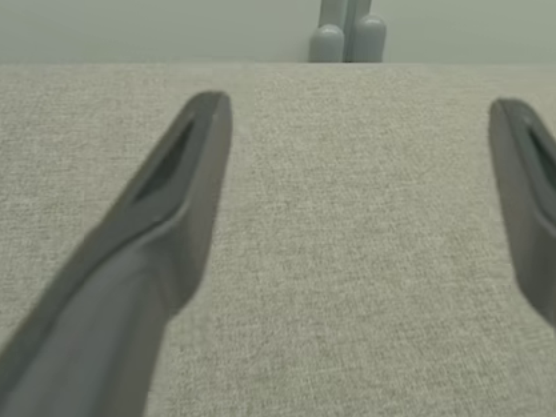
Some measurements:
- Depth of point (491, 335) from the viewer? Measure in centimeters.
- Maybe 23.5 cm.
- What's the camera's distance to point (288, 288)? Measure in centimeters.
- It's roughly 24.4 cm from the lens.
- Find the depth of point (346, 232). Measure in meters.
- The camera is 0.267 m from point (346, 232).
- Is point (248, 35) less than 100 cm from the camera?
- Yes
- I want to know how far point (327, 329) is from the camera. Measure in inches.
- It's roughly 9.2 in from the lens.
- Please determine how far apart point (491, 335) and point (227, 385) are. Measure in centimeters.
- approx 9.3 cm
